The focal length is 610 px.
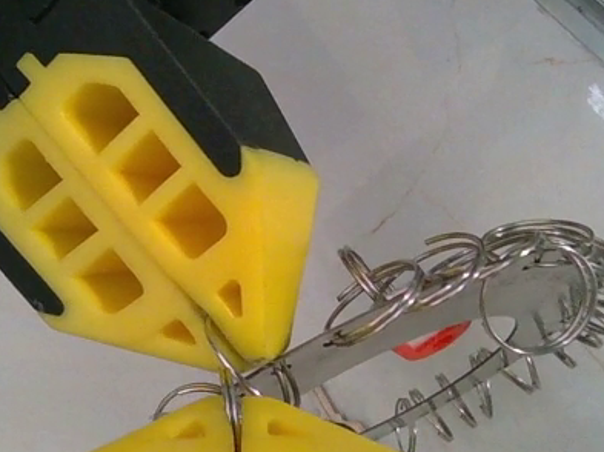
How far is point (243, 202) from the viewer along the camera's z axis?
97 mm

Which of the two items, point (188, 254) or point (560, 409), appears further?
point (560, 409)

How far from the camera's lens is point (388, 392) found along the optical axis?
10.59 inches

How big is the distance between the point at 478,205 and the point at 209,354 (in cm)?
20.0

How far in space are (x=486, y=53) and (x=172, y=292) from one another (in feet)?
0.804

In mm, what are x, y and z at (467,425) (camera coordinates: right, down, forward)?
(66, 80, 254)

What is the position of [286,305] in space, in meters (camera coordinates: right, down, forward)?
(-0.003, 0.014, 0.111)

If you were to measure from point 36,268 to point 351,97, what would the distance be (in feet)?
0.790

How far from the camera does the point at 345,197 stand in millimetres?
305

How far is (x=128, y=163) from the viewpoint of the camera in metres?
0.098

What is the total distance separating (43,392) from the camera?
0.338m

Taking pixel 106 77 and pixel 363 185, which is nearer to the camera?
pixel 106 77

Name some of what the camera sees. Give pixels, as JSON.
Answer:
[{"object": "wide flat grey metal keyring", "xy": [527, 288]}]

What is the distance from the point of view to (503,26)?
0.987 ft

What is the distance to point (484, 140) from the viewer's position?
287 mm

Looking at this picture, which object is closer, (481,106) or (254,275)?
(254,275)

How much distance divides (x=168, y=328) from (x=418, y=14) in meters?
0.264

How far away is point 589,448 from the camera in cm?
23.7
